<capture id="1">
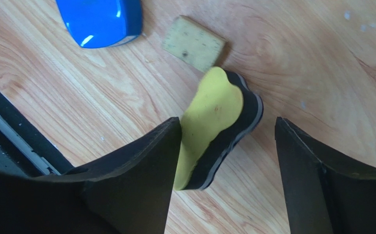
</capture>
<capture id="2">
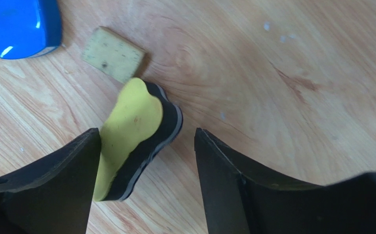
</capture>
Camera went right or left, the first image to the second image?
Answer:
Right.
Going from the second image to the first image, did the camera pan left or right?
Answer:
Left.
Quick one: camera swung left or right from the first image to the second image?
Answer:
Right.
